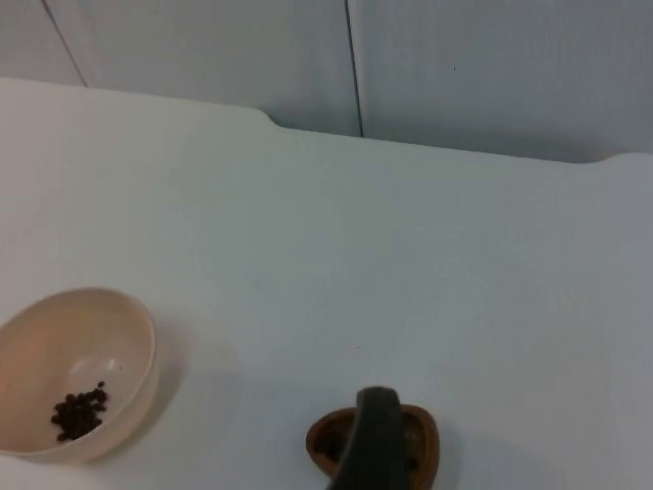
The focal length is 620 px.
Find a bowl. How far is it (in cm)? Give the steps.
Position in the image: (77, 369)
Edges: (79, 289), (79, 463)
Apparent size = 463 - 289 = 174 px
Actual size ≈ 14.2 cm
Distance = focal length * actual size / apparent size = 620 * 14.2 / 174 = 50.6 cm
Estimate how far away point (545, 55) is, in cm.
57.9
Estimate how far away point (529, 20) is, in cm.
55.8
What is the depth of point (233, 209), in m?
0.66
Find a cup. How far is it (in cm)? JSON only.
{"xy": [417, 442], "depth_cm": 44.1}
